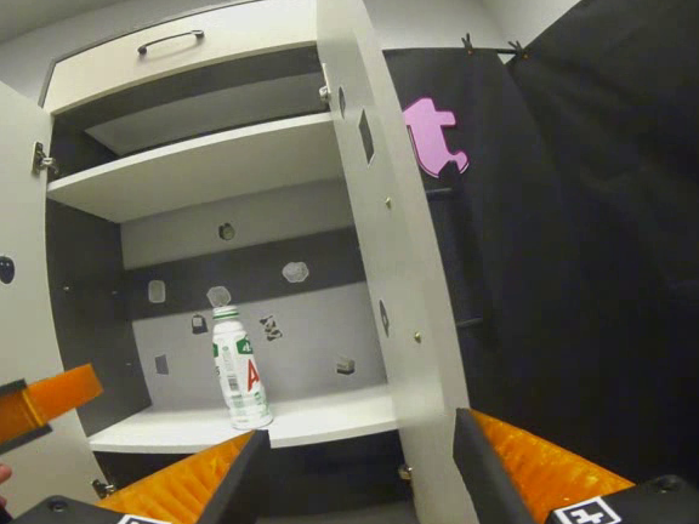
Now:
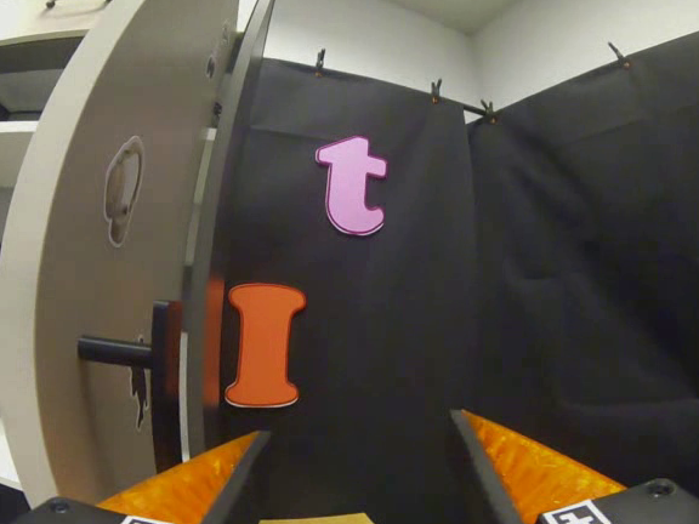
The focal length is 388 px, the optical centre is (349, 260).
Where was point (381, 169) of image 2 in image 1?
[451, 119]
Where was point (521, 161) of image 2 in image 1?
[561, 84]
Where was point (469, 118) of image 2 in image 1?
[504, 59]
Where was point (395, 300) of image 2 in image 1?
[503, 225]
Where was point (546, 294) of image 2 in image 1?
[624, 189]
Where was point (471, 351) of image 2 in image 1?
[580, 255]
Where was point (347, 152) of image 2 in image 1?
[418, 112]
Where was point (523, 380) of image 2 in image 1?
[630, 268]
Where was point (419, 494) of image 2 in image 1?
[572, 396]
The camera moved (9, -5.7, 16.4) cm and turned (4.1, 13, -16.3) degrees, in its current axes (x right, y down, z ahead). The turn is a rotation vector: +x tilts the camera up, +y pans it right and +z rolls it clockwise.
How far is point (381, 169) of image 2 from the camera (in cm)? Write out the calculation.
Same point in image 1: (451, 119)
Lens distortion: too large to triangulate
Estimated depth ≈ 105.3 cm
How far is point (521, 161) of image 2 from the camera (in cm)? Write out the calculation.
Same point in image 1: (561, 84)
Lens distortion: too large to triangulate
Estimated depth ≈ 100.4 cm
